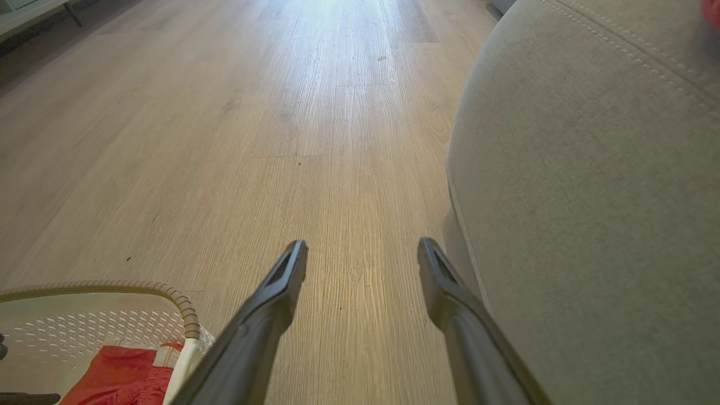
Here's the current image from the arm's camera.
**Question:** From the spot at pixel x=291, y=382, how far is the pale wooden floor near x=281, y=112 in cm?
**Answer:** about 62 cm

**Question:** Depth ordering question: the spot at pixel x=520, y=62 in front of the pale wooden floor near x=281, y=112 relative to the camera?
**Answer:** yes

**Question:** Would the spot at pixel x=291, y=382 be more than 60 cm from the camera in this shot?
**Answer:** no

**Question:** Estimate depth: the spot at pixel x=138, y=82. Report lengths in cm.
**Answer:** about 90 cm

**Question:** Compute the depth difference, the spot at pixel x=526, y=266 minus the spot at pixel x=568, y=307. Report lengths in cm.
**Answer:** about 4 cm

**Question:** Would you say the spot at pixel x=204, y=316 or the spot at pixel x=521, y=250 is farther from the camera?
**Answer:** the spot at pixel x=204, y=316

